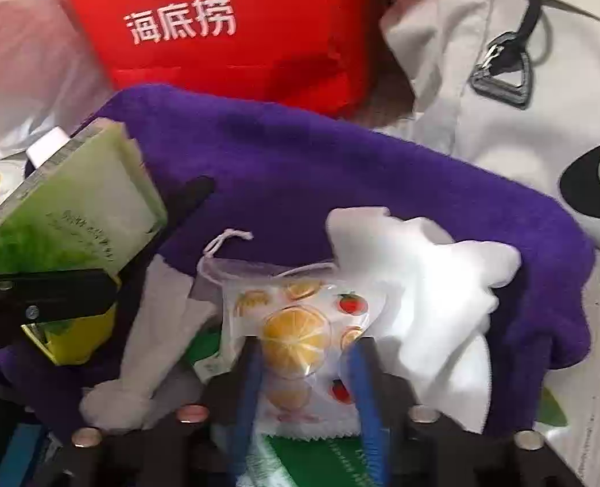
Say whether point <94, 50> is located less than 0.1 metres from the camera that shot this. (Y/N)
N.

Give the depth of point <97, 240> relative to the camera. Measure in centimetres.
Around 12.6 centimetres.

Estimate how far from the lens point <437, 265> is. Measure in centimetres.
Around 10.7 centimetres.

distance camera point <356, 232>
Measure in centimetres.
Around 13.7 centimetres.

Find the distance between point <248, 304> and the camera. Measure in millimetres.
Around 146 millimetres.

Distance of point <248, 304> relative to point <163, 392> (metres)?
Around 0.057 metres.

